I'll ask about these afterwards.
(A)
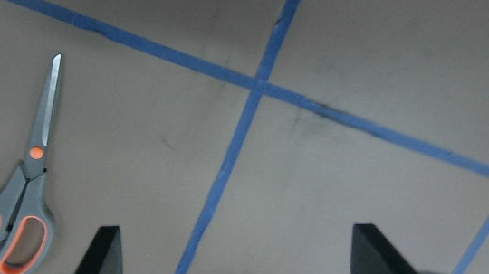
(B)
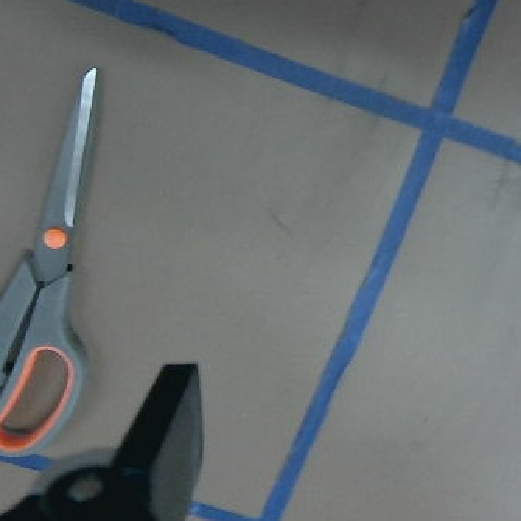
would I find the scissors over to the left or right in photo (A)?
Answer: Left.
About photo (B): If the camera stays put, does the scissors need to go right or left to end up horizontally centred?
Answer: Right.
